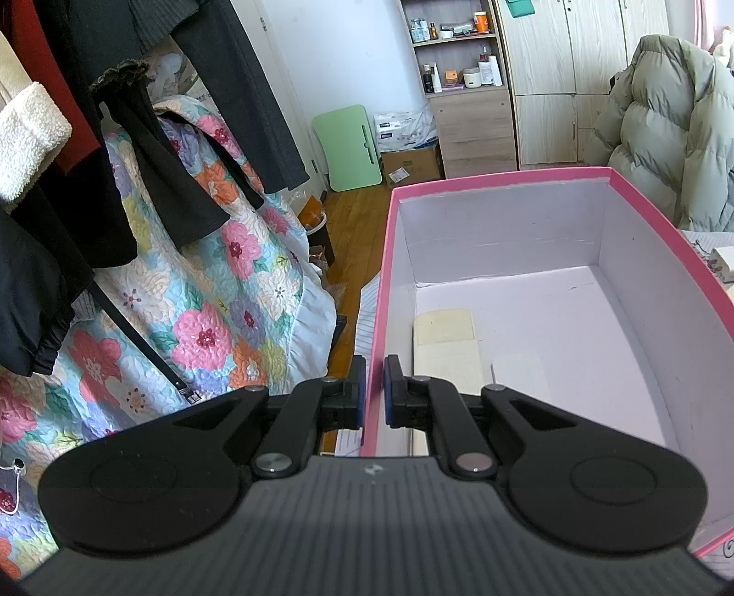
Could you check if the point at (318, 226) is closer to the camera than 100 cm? no
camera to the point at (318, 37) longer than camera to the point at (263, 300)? yes
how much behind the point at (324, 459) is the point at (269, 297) 94.4 cm
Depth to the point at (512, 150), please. 178.2 cm
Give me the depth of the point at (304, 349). 106.5 cm
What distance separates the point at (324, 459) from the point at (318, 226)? 156.5 cm
